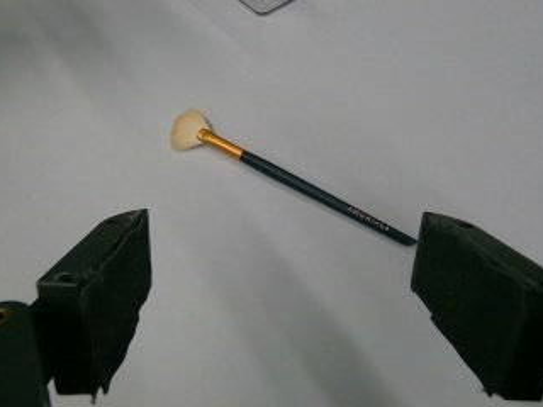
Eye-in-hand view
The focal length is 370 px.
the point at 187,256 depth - 19.9 centimetres
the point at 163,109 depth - 25.6 centimetres
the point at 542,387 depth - 7.1 centimetres
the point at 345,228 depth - 19.9 centimetres
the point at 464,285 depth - 8.1 centimetres
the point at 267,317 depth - 17.9 centimetres
